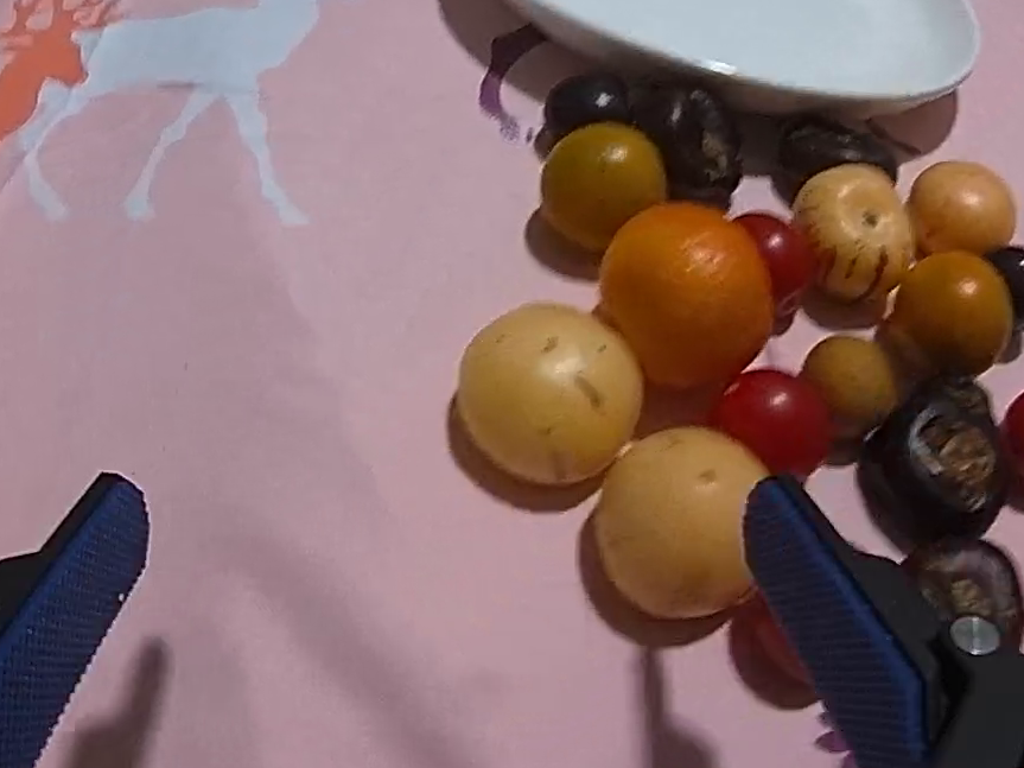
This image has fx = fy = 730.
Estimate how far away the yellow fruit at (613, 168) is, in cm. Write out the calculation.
Physical size ≈ 3.8 cm
Opposite edges: (547, 222), (650, 139)
Size in the image = √((650 - 547)² + (222 - 139)²) = 132 px
Distance = focal length · physical size / size in the image = 730 · 3.8 / 132 = 21.0 cm
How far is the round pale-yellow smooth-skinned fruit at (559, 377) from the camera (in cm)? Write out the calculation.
Physical size ≈ 4.0 cm
Opposite edges: (494, 465), (602, 321)
Size in the image = √((602 - 494)² + (465 - 321)²) = 180 px
Distance = focal length · physical size / size in the image = 730 · 4.0 / 180 = 16.2 cm
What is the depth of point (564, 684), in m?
0.14
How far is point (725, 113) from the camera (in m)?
0.23
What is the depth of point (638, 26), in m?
0.29
